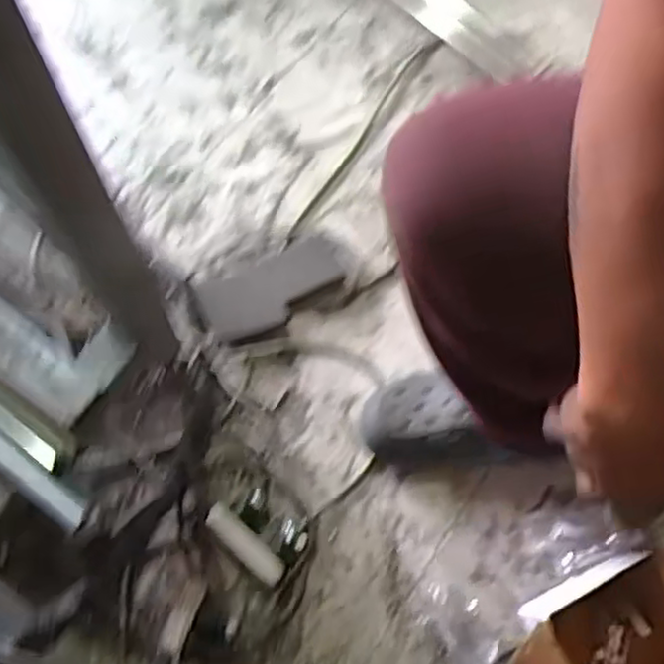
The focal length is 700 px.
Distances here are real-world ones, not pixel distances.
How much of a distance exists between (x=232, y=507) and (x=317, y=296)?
30.5 centimetres

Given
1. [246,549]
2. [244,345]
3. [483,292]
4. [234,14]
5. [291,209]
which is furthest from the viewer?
[234,14]

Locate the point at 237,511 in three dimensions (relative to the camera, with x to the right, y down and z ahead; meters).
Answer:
(-0.115, 0.219, 0.853)

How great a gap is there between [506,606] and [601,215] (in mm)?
607

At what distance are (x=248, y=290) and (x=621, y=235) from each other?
0.674 meters

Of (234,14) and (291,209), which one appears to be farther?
(234,14)

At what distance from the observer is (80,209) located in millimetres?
569

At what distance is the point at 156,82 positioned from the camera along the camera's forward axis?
1122 mm

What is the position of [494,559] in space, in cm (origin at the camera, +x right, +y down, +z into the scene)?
(19.7, 27.7, 85.2)

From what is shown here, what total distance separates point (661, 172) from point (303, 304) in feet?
2.171

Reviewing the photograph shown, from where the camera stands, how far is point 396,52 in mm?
1148

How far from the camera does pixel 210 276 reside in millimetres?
985

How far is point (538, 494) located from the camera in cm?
87.9

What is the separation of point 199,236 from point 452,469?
488 millimetres

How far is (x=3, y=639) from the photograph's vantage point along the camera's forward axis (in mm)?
630

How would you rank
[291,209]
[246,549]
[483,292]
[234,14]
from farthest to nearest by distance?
1. [234,14]
2. [291,209]
3. [246,549]
4. [483,292]

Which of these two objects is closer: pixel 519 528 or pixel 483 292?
pixel 483 292

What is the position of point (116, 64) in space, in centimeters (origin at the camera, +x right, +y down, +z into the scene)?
(-34.1, -42.2, 110.6)

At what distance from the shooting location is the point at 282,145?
1.086 meters

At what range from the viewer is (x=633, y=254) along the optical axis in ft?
1.189

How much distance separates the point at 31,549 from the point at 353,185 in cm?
65.3

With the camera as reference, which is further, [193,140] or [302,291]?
[193,140]

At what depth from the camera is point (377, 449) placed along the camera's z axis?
0.872 metres
